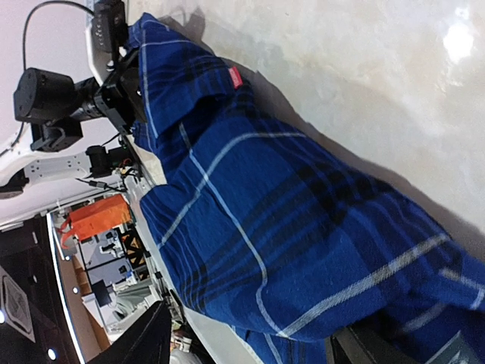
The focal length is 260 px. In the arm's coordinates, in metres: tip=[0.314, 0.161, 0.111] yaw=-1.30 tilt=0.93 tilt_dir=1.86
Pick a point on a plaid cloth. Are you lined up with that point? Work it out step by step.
Plaid cloth: pixel (285, 244)
Where the gripper would land if lowered vertically: (321, 264)
Error right in the picture ~ -0.025 m
Error up in the picture ~ -0.003 m
Picture right, in the arm's axes = (cos(yaw), sin(yaw)) = (cos(-1.30), sin(-1.30)) = (0.267, -0.964)
Picture up, in the arm's axes = (-sin(yaw), cos(yaw)) = (0.964, 0.267)
Move = error right * picture right + error up * picture up = -0.025 * (0.267, -0.964) + (-0.003) * (0.964, 0.267) = (-0.010, 0.023) m
Target = tip + move = (0.314, 0.161) + (-0.010, 0.023) = (0.304, 0.184) m
Length of the move = sqrt((-0.010)**2 + 0.023**2) = 0.025 m
Lined up (within 0.02 m)? 0.025 >= 0.02, so no
